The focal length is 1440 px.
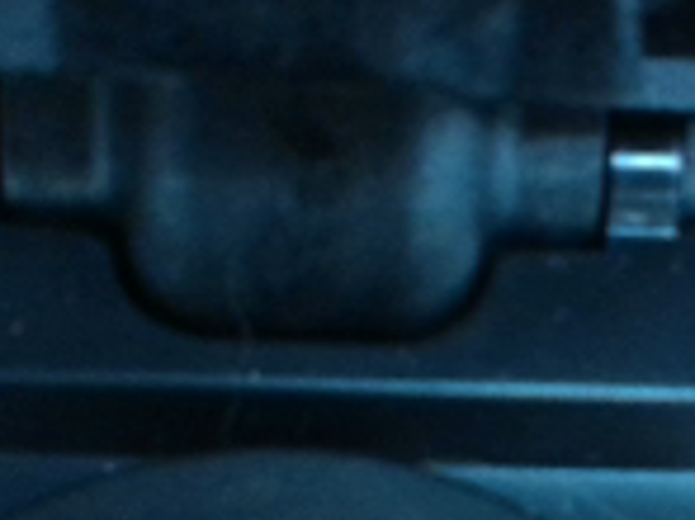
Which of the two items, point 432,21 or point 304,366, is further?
point 304,366

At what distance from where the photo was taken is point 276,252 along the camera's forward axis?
8.8 cm

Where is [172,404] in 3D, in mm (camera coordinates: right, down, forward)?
(-11, 9, 89)

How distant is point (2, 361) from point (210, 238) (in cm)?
1.4

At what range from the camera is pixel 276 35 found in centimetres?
6.5

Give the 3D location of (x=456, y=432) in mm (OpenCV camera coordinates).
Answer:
(7, 11, 91)

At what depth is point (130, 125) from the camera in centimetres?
9.0

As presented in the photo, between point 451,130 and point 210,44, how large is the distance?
0.027m

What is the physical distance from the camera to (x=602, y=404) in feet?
0.290

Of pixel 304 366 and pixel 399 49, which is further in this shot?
pixel 304 366

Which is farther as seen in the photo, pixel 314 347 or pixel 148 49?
pixel 314 347

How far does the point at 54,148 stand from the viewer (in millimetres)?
92

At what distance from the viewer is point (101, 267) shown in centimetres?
9.1

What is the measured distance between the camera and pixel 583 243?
0.093 metres

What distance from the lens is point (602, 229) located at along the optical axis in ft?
0.303

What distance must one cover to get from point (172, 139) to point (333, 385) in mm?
18

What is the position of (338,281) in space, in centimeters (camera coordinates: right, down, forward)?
(-0.1, 0.1, 8.9)

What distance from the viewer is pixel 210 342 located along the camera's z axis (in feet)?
0.291
